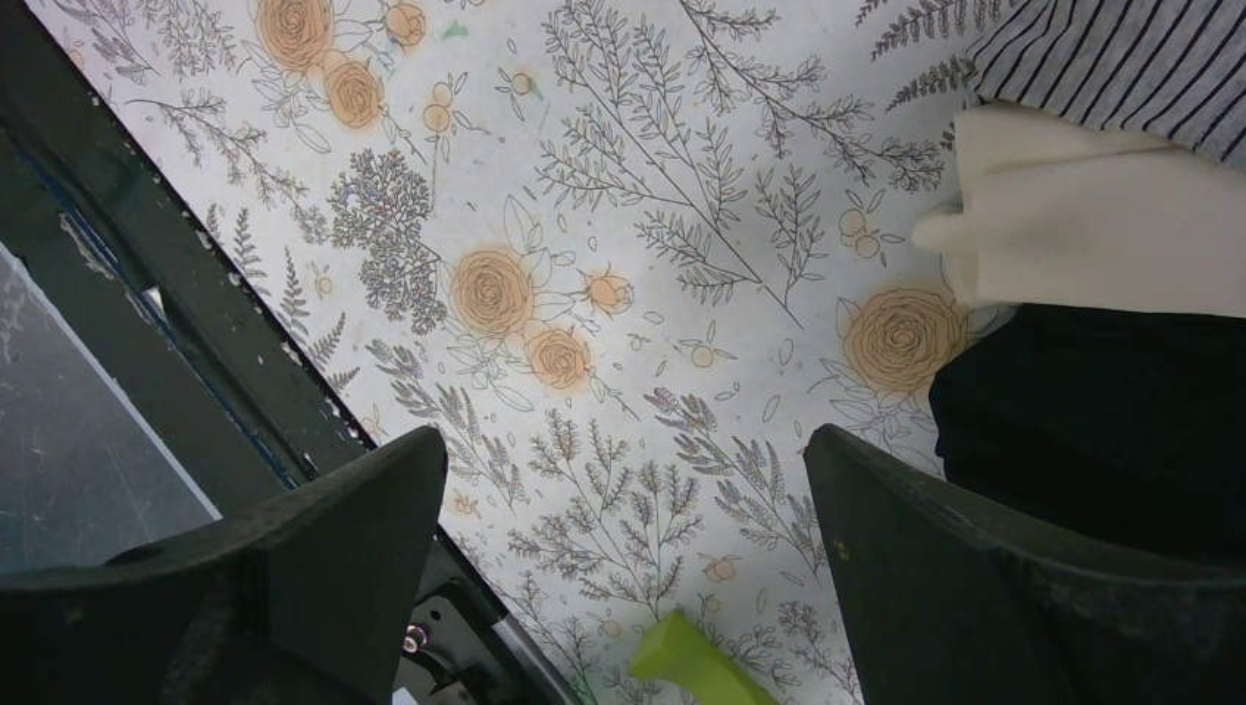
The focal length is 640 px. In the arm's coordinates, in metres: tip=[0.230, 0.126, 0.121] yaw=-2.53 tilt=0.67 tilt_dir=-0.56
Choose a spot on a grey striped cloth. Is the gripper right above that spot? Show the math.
Grey striped cloth: at (1127, 65)
Where the gripper would land: (714, 332)
Gap right in the picture ≈ 0.114 m
Gap up in the picture ≈ 0.087 m
Picture right, in the arm's axes = (cos(yaw), sin(yaw)) = (cos(-2.53), sin(-2.53)) = (-0.819, -0.574)
Picture up, in the arm's axes = (-sin(yaw), cos(yaw)) = (0.574, -0.819)
Move = gap right × picture right + gap up × picture up = 0.114 × (-0.819, -0.574) + 0.087 × (0.574, -0.819) = (-0.043, -0.137) m
New position = tip + move = (0.230, 0.126) + (-0.043, -0.137) = (0.187, -0.011) m
Distance to move = √((-0.043)² + (-0.137)²) = 0.144 m
Lined up (within 0.02 m)? 0.144 ≥ 0.02, so no
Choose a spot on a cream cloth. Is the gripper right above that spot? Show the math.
Cream cloth: at (1092, 221)
Where the gripper would land: (714, 332)
Gap right in the picture ≈ 0.111 m
Gap up in the picture ≈ 0.048 m
Picture right, in the arm's axes = (cos(yaw), sin(yaw)) = (cos(-2.53), sin(-2.53)) = (-0.819, -0.574)
Picture up, in the arm's axes = (-sin(yaw), cos(yaw)) = (0.574, -0.819)
Move = gap right × picture right + gap up × picture up = 0.111 × (-0.819, -0.574) + 0.048 × (0.574, -0.819) = (-0.063, -0.103) m
New position = tip + move = (0.230, 0.126) + (-0.063, -0.103) = (0.167, 0.023) m
Distance to move = √((-0.063)² + (-0.103)²) = 0.121 m
Lined up (within 0.02 m)? 0.121 ≥ 0.02, so no
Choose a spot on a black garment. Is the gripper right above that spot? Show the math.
Black garment: at (1088, 404)
Where the gripper would land: (714, 332)
Gap right in the picture ≈ 0.118 m
Gap up in the picture ≈ -0.004 m
Picture right, in the arm's axes = (cos(yaw), sin(yaw)) = (cos(-2.53), sin(-2.53)) = (-0.819, -0.574)
Picture up, in the arm's axes = (-sin(yaw), cos(yaw)) = (0.574, -0.819)
Move = gap right × picture right + gap up × picture up = 0.118 × (-0.819, -0.574) + (-0.004) × (0.574, -0.819) = (-0.099, -0.064) m
New position = tip + move = (0.230, 0.126) + (-0.099, -0.064) = (0.131, 0.062) m
Distance to move = √((-0.099)² + (-0.064)²) = 0.118 m
Lined up (within 0.02 m)? 0.118 ≥ 0.02, so no
